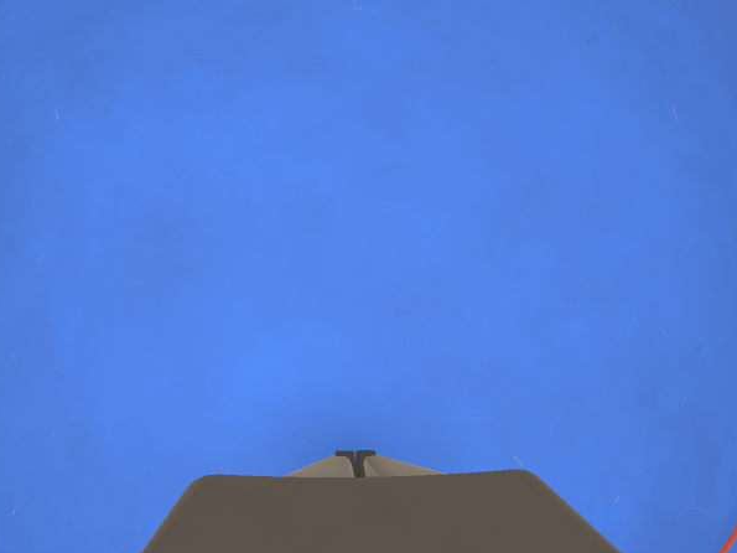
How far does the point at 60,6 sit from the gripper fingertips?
26.2 centimeters.
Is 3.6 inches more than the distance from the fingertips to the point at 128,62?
No.
